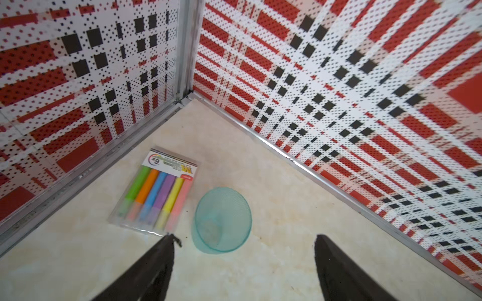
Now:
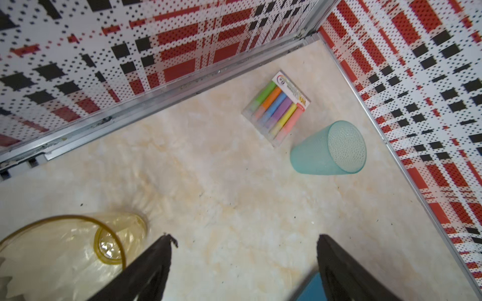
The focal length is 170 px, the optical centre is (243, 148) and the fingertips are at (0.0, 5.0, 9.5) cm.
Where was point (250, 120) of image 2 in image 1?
[123, 226]
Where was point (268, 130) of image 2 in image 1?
[151, 225]
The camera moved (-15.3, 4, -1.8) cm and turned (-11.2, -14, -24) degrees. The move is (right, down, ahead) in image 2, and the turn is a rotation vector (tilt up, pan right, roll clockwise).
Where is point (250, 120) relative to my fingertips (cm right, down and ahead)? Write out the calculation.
Match in image 1: (123, 226)
Lens distortion: small
Without the rotation = (123, 226) rotated by (11.2, 14, 24) degrees = (169, 145)
Disparity in x = 169 - 250 = -81 px
Pixels from centre = 169 - 243 = -74 px
Depth = (focal length × move right - pixels from centre × move ahead) / disparity = (170 × (-15.3) - (-74) × (-1.8)) / (-81) = (-2601 - 133.2) / (-81) = -2734.2 / (-81) = 33.8 cm
Right of the camera ≈ 1.3 cm
Down from the camera ≈ -5.3 cm
Offset = (right, down, depth) - fingertips = (1.3, -5.3, 33.8) - (0.0, 5.0, 9.5) = (1.3, -10.3, 24.3) cm
Between the fingers? no
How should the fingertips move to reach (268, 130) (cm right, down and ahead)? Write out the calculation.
Match in image 1: (151, 225)
Lens distortion: small
Without the rotation = (151, 225) rotated by (11.2, 14, 24) degrees = (188, 154)
Disparity in x = 188 - 268 = -80 px
Pixels from centre = 188 - 243 = -55 px
Depth = (focal length × move right - pixels from centre × move ahead) / disparity = (170 × (-15.3) - (-55) × (-1.8)) / (-80) = (-2601 - 99) / (-80) = -2700 / (-80) = 33.8 cm
Right of the camera = (x - centre x) × depth / focal length = (268 - 243) × 33.8 / 170 = 5.0 cm
Down from the camera = (y - centre y) × depth / focal length = (130 - 148) × 33.8 / 170 = -3.6 cm
Offset = (right, down, depth) - fingertips = (5.0, -3.6, 33.8) - (0.0, 5.0, 9.5) = (5.0, -8.6, 24.3) cm
Between the fingers? no
